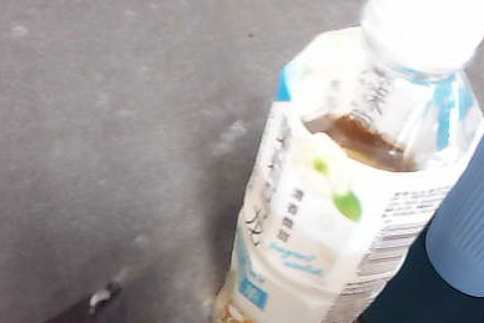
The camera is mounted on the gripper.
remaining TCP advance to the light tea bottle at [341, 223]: 4.6 cm.
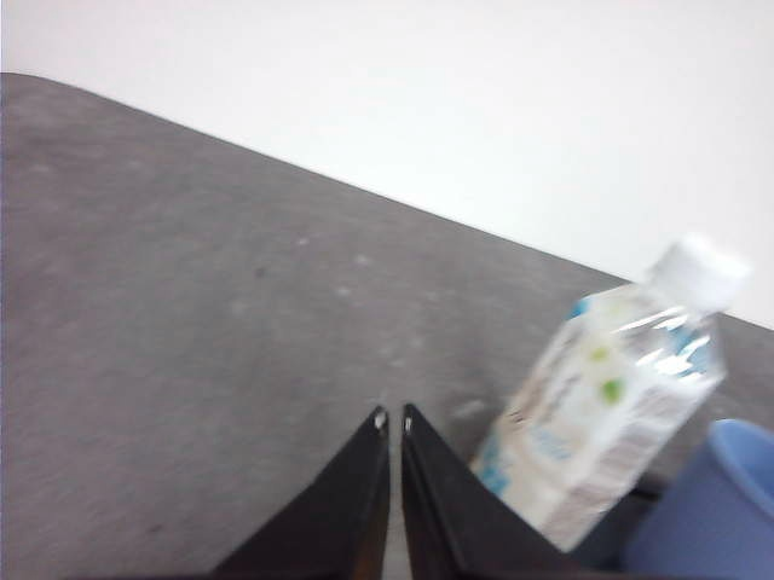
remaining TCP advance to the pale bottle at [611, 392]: 9.2 cm.
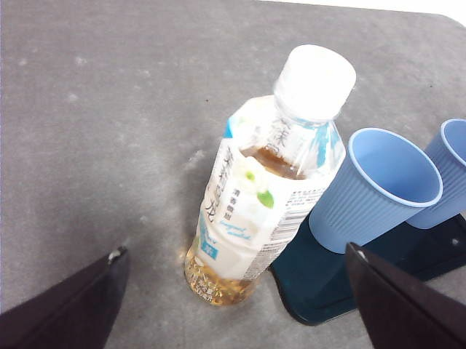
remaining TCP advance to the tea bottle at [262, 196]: 4.3 cm.
